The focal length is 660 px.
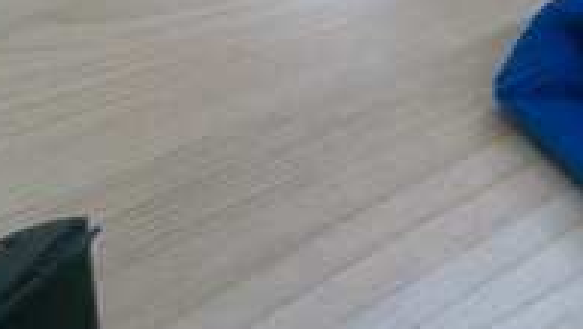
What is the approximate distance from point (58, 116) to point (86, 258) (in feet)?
0.321

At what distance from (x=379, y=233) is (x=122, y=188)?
6.3 cm

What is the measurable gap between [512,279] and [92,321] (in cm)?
9.5

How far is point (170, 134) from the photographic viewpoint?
0.560ft

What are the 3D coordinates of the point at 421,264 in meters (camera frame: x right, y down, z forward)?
(0.029, 0.023, 0.147)

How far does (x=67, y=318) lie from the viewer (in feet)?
0.269

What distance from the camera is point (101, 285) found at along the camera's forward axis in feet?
0.477

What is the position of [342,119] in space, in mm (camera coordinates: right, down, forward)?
(14, -12, 172)

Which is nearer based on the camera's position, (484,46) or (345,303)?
(345,303)

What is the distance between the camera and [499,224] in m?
0.152

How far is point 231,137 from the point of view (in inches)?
6.67

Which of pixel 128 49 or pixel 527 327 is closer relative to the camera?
pixel 527 327

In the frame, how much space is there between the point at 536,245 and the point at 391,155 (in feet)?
0.135

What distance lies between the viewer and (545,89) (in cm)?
15.8

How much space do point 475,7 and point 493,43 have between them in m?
0.016

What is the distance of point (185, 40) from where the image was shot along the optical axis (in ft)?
0.627

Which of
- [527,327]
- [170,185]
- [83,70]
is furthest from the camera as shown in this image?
[83,70]

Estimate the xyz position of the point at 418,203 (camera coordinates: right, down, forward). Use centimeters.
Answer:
(3.1, 1.0, 15.7)

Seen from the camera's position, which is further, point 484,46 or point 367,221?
point 484,46

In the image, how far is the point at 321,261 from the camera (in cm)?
14.8

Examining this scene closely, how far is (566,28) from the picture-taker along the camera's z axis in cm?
15.0

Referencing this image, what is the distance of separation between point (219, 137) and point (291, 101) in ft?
0.073

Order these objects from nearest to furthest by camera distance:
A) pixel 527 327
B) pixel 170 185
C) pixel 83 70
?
pixel 527 327 → pixel 170 185 → pixel 83 70
